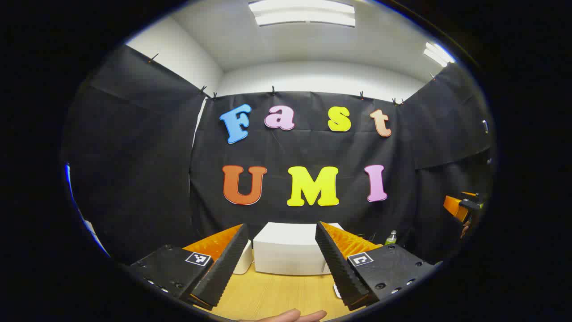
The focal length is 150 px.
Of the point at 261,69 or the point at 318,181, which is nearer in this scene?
the point at 318,181

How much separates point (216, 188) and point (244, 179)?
22.4 centimetres

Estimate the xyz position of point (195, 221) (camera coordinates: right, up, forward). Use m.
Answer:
(-0.679, -0.499, 0.842)

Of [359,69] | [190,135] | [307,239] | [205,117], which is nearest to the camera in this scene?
[307,239]

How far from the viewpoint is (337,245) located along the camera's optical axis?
0.09 meters

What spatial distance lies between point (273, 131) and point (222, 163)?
17.73 inches

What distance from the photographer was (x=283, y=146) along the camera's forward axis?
967 millimetres

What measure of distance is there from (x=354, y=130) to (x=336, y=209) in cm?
65.9

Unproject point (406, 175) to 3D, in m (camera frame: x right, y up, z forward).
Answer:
(0.955, -0.111, 0.816)

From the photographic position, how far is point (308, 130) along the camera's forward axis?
98.1cm

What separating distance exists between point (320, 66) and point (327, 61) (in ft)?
0.84

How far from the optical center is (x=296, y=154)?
951 millimetres

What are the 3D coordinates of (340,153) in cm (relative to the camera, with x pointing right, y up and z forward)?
(38.5, 7.4, 93.4)

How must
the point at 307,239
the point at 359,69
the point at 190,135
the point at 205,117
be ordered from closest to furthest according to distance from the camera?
the point at 307,239
the point at 190,135
the point at 205,117
the point at 359,69

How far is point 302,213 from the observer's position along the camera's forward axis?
0.85 metres

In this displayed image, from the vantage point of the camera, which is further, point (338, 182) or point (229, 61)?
point (229, 61)

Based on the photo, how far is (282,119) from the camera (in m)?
1.00

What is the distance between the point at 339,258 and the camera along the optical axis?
2.87 inches

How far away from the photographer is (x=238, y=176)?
92.3cm

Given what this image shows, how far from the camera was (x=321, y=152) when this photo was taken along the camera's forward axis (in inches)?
37.20

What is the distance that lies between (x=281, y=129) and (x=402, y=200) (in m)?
1.11

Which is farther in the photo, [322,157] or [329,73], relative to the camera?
[329,73]

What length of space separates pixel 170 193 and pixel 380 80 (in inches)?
108.51
